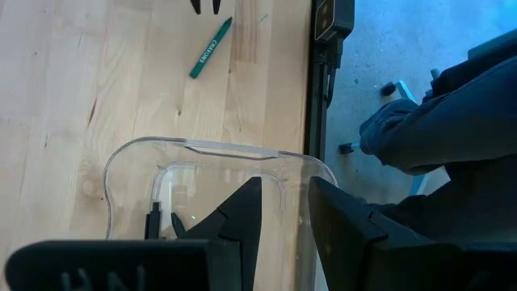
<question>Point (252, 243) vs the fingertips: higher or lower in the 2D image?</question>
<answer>lower</answer>
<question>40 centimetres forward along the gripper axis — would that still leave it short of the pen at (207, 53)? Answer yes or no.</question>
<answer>no</answer>
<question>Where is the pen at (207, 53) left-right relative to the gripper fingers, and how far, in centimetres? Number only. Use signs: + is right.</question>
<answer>-7.3</answer>
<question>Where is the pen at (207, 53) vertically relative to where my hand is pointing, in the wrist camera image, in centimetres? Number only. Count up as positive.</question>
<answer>5.5</answer>
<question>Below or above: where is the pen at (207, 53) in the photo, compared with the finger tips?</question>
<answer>above</answer>
